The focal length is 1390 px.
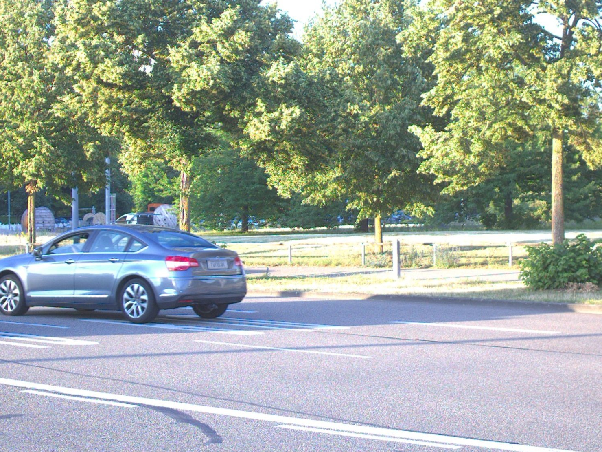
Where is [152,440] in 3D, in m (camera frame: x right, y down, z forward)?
(-1.02, 1.46, 9.58)

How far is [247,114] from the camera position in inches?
1300

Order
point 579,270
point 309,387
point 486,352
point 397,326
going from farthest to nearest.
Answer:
point 579,270 → point 397,326 → point 486,352 → point 309,387

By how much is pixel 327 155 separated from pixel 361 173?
3.87 metres

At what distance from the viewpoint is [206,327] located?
20012mm

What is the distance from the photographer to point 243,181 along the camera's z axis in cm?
7805

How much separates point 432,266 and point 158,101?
8.92m

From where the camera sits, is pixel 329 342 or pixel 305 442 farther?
pixel 329 342

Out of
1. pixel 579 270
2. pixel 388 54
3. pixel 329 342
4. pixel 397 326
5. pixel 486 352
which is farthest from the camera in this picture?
pixel 388 54

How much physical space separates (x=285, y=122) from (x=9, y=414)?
2163 cm

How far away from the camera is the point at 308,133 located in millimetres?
34601

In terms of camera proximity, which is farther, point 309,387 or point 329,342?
point 329,342

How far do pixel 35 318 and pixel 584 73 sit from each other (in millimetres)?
10979

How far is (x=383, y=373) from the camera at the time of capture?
13.9 m

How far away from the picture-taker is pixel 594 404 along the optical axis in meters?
11.7

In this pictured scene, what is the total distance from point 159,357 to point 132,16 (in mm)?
17812

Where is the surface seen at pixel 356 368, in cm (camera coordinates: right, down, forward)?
(58, 146, 1440)

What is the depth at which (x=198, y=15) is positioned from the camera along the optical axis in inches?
1280

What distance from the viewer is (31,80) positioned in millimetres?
43415

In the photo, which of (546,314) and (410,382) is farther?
(546,314)

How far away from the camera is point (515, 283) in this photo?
1192 inches

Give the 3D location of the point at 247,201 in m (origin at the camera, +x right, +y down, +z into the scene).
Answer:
(-3.03, -1.36, 78.40)

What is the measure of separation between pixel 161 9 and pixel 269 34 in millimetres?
2810
